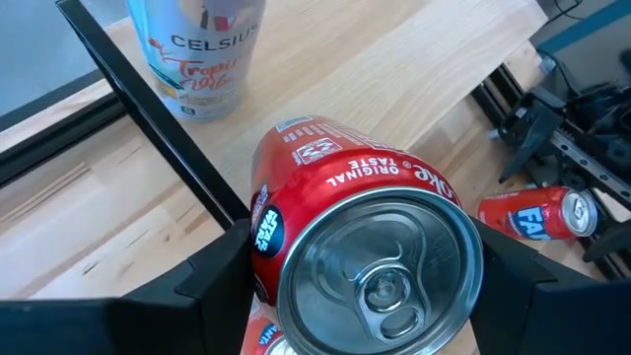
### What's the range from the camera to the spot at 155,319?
Roughly 48 mm

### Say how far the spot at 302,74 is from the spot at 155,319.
Roughly 224 mm

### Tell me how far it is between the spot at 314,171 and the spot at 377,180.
Roughly 16 mm

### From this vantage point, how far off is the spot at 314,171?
Roughly 79 mm

